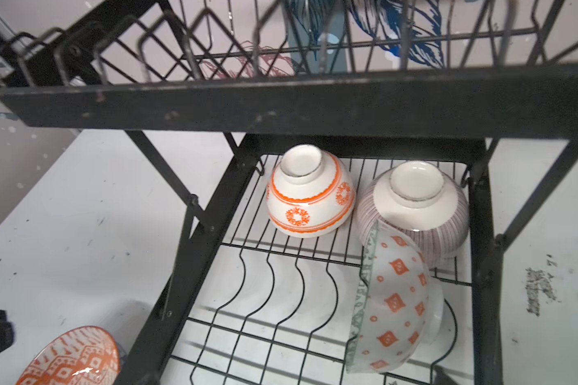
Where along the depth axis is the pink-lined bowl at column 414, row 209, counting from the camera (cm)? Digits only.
24.6
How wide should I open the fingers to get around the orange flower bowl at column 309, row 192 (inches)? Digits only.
3.9
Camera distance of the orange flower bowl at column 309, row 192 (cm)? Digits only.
28.9
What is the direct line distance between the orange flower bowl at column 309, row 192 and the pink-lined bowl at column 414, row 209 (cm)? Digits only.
10.4
